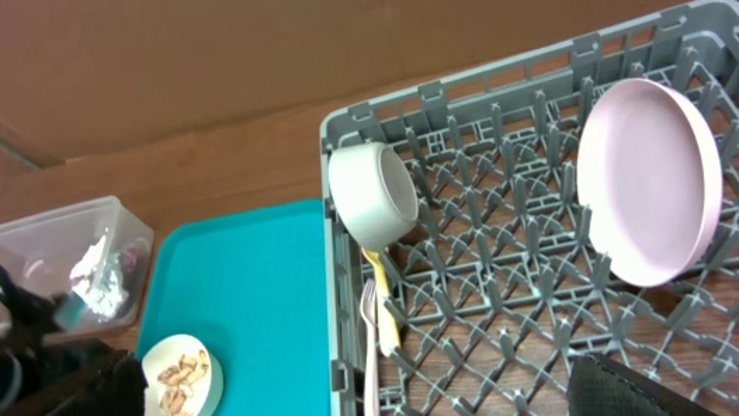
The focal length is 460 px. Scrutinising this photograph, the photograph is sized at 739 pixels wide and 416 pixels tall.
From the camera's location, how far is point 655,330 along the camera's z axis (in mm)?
448

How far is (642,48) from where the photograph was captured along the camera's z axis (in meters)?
0.560

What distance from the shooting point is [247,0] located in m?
0.636

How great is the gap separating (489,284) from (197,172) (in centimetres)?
55.1

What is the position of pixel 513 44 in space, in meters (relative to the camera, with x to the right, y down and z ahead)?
(0.215, -0.245, 0.686)

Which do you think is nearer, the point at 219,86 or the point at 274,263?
the point at 274,263

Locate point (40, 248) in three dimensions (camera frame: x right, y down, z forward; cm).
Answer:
(-58.4, 7.1, 78.3)

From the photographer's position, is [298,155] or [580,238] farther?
[298,155]

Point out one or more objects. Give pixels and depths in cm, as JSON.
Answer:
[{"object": "white fork", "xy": [370, 359], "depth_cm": 49.8}, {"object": "pale-pink plate", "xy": [648, 174], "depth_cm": 42.4}, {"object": "white bowl", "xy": [374, 190], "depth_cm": 43.3}, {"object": "brown cardboard wall", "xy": [263, 42], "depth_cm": 69.6}]

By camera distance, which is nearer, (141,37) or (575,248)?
(575,248)

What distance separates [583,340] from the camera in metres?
0.461

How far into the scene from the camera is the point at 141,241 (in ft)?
2.346

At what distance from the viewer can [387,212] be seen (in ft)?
1.431

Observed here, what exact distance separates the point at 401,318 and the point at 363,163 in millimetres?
188

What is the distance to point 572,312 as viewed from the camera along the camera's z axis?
482mm

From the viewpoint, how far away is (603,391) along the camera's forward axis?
0.084 meters

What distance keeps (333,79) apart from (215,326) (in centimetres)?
42.8

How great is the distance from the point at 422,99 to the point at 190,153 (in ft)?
1.526
